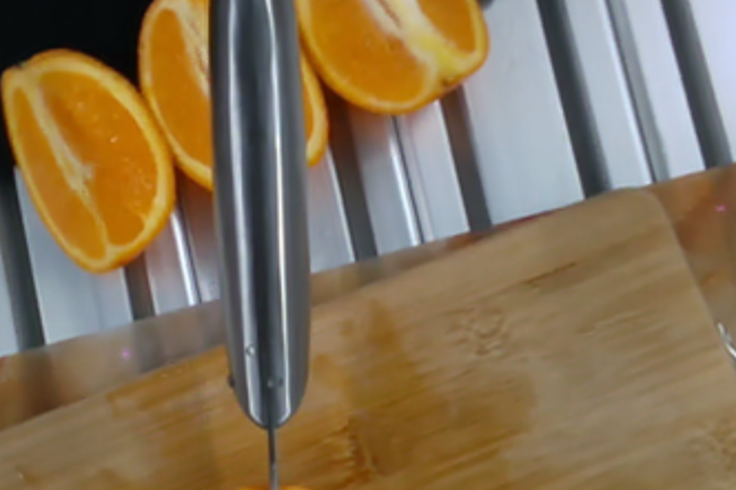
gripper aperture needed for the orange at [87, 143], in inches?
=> 1.9 inches.
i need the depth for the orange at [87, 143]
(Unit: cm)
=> 32.6 centimetres.
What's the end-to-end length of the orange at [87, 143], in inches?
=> 2.9 inches.
